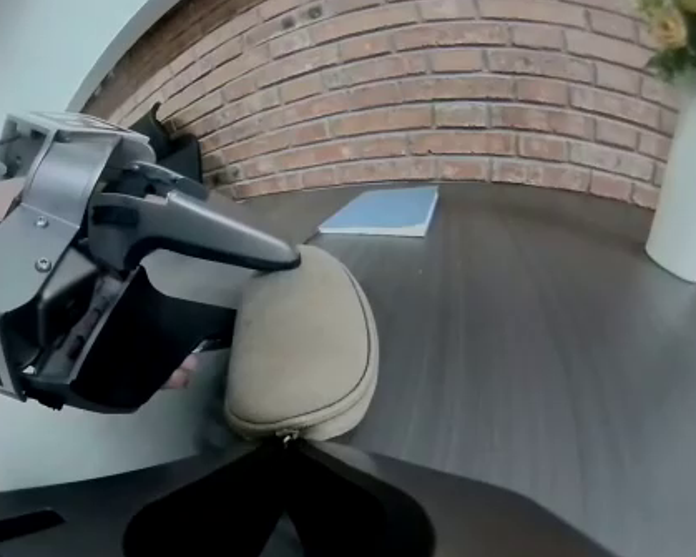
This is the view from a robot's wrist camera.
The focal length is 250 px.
Depth to the spot at [477, 233], please. Measure in metres. Answer: 0.307 m
Depth to the spot at [306, 148], please. Measure in metres. Answer: 0.641 m
Depth to the spot at [95, 273], please. Measure in metres. Answer: 0.061 m
Depth to the spot at [439, 122], please. Measure in metres. Answer: 0.527 m
Depth to the spot at [291, 291], please. Measure in metres. Answer: 0.122 m
Depth to the spot at [188, 408], please. Measure in metres. Answer: 0.125 m
How far apart, point to point, are the spot at [439, 122] and the spot at [477, 233] in metres? Answer: 0.366 m
